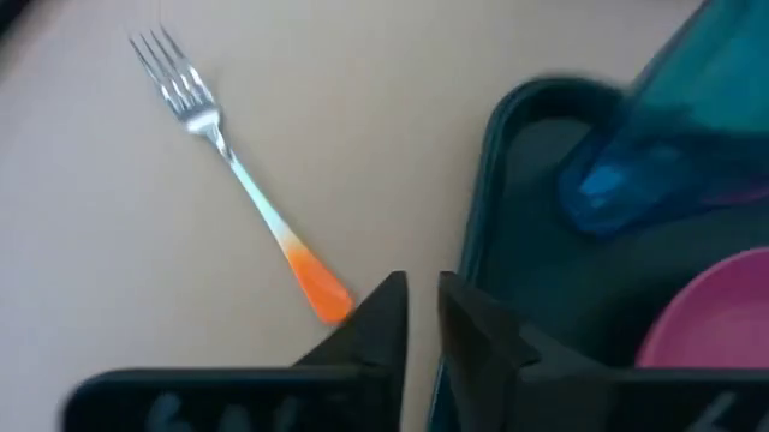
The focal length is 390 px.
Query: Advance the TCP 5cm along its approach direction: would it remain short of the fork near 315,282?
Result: Yes.
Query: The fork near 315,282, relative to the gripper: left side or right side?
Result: Left.
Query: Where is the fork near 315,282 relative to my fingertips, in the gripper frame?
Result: 5.2cm left, then 5.5cm down, then 10.2cm forward.
